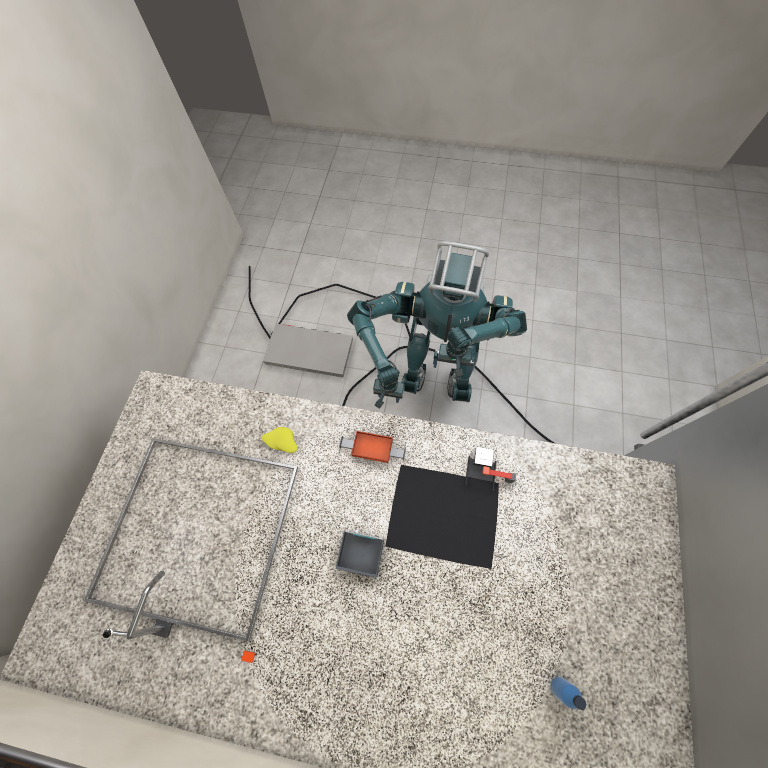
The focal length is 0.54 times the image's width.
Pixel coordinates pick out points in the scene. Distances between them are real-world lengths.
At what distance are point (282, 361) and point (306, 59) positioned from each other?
2427 millimetres

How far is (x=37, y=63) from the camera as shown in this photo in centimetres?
162.2

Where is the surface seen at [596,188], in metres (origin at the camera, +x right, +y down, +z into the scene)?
(1.736, -1.597, 3.486)

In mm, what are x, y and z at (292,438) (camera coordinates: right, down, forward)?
(-375, 223, 1749)

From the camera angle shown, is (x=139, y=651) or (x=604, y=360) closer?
(x=139, y=651)

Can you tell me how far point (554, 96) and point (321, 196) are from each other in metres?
1.94

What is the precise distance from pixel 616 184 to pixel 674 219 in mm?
530

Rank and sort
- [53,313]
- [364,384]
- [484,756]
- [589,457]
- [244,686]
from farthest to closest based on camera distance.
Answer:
[364,384] → [53,313] → [589,457] → [244,686] → [484,756]

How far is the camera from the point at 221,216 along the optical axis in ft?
10.02

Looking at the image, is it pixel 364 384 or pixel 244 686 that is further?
pixel 364 384

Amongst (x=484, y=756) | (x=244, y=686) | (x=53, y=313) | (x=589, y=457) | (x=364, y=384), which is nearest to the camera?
(x=484, y=756)

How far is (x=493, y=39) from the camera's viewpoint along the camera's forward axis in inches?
116.87

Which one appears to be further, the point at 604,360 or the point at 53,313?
the point at 604,360

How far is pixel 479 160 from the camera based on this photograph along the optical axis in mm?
3656

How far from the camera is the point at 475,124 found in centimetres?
354.4

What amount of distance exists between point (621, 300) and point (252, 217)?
291.3 centimetres

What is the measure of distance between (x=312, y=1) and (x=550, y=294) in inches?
104.16

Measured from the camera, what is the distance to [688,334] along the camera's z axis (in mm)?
2934

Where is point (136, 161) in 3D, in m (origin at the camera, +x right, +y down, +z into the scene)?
(-1.268, -1.140, 2.186)

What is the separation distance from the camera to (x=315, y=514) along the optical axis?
164.8 centimetres

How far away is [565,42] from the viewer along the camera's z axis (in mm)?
2902

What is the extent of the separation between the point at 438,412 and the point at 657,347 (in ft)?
5.16

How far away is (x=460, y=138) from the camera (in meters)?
3.68
